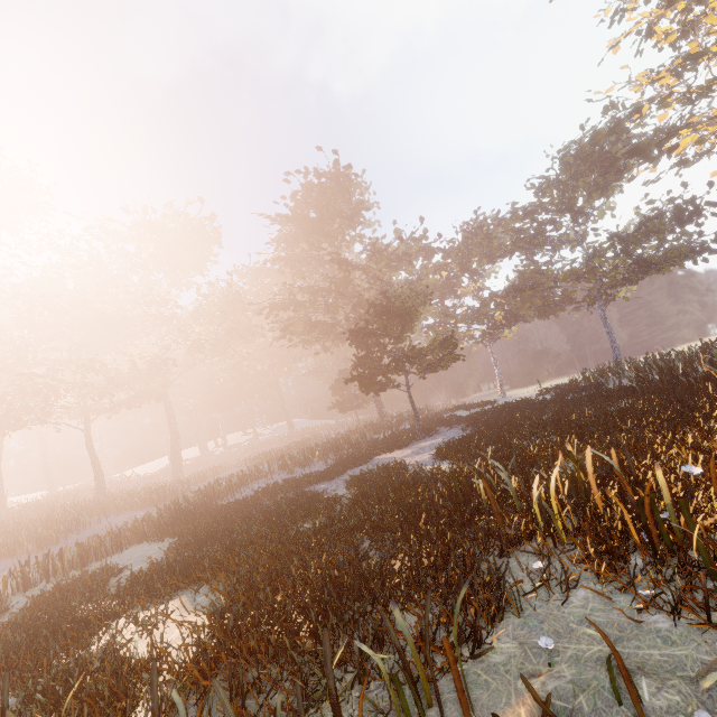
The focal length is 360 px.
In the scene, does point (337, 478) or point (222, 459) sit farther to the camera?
point (222, 459)

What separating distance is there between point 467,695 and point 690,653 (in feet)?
6.48

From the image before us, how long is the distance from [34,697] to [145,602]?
3168 millimetres

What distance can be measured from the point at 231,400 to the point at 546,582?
67.9m

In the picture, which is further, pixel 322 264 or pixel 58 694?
pixel 322 264

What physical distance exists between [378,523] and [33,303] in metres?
44.6

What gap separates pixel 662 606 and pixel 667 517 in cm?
182

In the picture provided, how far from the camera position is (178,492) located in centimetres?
3198

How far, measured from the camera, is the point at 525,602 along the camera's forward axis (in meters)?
4.43

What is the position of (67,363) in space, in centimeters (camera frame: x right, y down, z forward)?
(-2772, 48, 3419)

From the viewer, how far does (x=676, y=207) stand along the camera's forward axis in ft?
84.0

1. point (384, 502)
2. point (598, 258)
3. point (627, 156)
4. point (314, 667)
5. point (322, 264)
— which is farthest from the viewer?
point (322, 264)

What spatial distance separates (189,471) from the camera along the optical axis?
177 ft

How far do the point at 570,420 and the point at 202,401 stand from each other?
6377 cm

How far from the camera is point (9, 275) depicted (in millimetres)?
37031

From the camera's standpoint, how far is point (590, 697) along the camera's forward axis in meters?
2.98

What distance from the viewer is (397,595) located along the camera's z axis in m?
5.02

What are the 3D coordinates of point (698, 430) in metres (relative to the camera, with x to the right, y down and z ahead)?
(7.27, 1.54, 7.66)

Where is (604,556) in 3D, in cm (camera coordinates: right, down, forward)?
(333, 268, 486)

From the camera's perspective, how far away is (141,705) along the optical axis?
4.57 m

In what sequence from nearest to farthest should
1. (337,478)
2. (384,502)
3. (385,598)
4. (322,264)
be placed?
(385,598), (384,502), (337,478), (322,264)

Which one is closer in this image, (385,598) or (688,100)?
(385,598)

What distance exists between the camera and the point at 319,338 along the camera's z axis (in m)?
36.3
